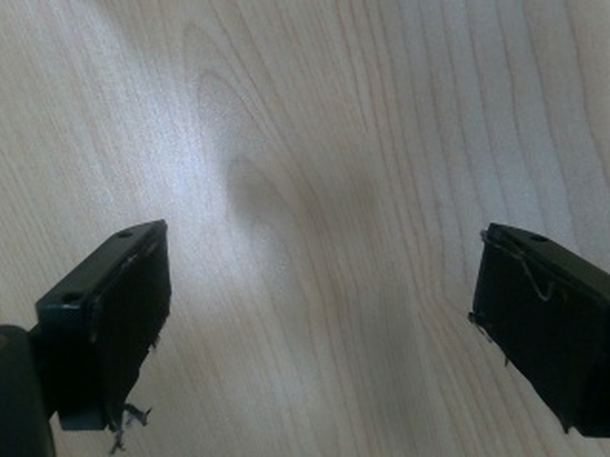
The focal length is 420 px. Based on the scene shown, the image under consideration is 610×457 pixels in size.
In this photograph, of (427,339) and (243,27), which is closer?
(243,27)

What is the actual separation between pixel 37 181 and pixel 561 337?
158mm

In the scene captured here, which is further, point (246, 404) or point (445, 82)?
point (246, 404)

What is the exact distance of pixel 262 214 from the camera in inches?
5.67

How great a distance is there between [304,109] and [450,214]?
6.1cm

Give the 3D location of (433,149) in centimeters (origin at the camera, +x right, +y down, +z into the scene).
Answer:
(4.2, -2.6, 13.9)

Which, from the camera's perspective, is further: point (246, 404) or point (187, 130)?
point (246, 404)

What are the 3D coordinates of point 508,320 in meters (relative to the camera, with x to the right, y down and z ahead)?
(0.044, 0.020, 0.093)

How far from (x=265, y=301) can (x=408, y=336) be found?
5.4cm

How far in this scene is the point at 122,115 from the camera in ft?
0.445

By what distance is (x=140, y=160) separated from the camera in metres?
0.139

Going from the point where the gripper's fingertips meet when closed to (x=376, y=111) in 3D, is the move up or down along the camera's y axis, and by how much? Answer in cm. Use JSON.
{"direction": "up", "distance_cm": 4.5}

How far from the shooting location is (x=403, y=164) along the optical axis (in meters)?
0.140

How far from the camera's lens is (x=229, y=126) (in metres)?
0.137

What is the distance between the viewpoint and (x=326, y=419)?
6.42 inches

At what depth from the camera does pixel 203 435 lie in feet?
0.540

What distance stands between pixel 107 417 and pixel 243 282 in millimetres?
84

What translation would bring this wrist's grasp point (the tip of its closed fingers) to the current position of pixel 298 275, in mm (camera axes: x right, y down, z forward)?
(-5, 10, 37)

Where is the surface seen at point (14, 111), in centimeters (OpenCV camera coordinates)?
(-9.9, -4.0, 13.5)

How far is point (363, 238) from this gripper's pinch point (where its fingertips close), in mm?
38

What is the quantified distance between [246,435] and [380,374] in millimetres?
59

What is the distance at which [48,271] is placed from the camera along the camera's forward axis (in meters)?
0.148

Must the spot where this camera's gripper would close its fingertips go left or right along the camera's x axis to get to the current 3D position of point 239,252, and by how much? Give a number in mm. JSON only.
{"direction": "left", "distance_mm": 26}

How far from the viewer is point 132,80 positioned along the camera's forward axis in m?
0.133
